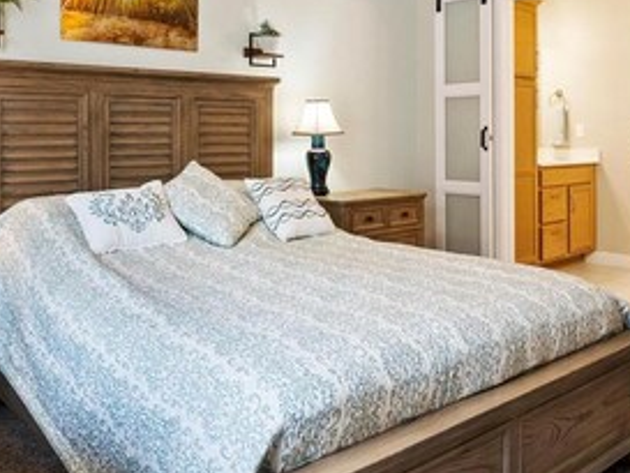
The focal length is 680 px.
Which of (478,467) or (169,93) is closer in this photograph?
(478,467)

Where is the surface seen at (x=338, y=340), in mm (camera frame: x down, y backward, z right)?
(254, -1766, 62)

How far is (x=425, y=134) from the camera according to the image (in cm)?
514

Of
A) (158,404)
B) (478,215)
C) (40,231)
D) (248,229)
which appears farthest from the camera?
(478,215)

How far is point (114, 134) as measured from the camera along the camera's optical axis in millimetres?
3489

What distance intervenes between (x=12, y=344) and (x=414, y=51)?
3.63 meters

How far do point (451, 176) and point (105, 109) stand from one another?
8.59ft

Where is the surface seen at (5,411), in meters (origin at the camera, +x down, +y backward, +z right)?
(0.71, -2.95, -1.27)

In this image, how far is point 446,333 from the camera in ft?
6.18

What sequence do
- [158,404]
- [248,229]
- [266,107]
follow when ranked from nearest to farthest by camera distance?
[158,404]
[248,229]
[266,107]

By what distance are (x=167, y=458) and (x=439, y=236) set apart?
3807mm

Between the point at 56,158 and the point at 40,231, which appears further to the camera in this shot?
the point at 56,158

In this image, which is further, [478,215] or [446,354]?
[478,215]

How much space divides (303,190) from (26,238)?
137 cm

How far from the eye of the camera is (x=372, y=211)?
14.0ft

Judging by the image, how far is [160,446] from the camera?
5.33 feet

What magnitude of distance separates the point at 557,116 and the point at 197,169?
13.7 feet

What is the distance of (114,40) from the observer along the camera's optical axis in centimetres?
352

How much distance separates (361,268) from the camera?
2.60m

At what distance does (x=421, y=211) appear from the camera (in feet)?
15.1

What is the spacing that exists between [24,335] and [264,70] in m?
2.32

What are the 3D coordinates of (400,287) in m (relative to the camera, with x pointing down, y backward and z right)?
(0.16, -2.29, 0.29)

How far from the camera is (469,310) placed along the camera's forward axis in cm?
203
